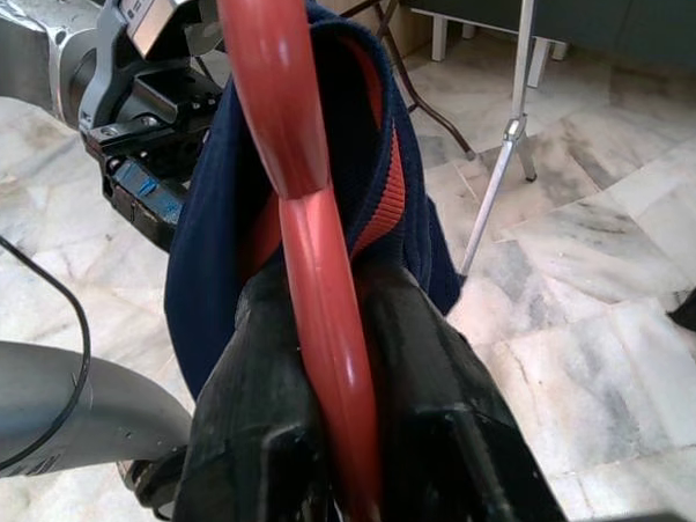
### Range to the spot at pixel [648, 139]? Report lengths in cm. Roughly is fine. Write numbers in words.
One hundred twenty-seven centimetres.

### Range to the spot at pixel [328, 215]? Report lengths in cm. Roughly is fine. Write numbers in words.
Six centimetres.

### Range to the spot at pixel [515, 118]? Report lengths in cm. Roughly is fine. Write numbers in words.
Ninety-four centimetres.

### Range to the spot at pixel [590, 247]? Report lengths in cm. Roughly is fine. Write numbers in words.
One hundred six centimetres.

### Range to the spot at pixel [230, 208]? Report lengths in cm. Roughly is fine. Write numbers in words.
Ten centimetres.

### Range to the spot at pixel [53, 98]? Report lengths in cm. Roughly is fine. Write numbers in words.
Twenty-three centimetres.

